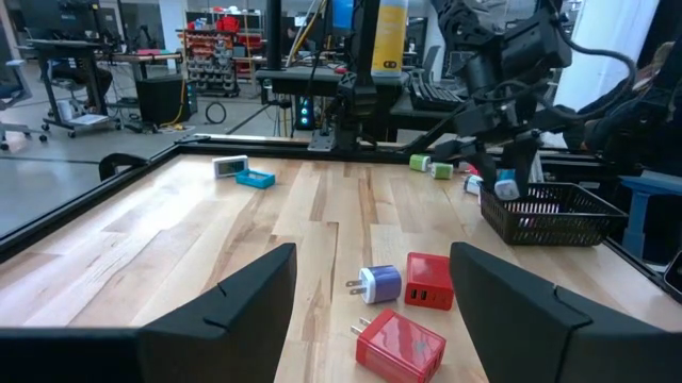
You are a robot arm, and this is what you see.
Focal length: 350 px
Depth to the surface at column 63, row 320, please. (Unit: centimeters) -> roughly 28.5 centimeters
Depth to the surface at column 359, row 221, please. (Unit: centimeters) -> roughly 48.5 centimeters
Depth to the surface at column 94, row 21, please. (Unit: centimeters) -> roughly 322.0 centimeters
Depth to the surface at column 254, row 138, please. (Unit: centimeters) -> roughly 80.1 centimeters
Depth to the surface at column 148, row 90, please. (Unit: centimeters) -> roughly 333.0 centimeters
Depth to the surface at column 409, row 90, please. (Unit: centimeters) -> roughly 116.6 centimeters
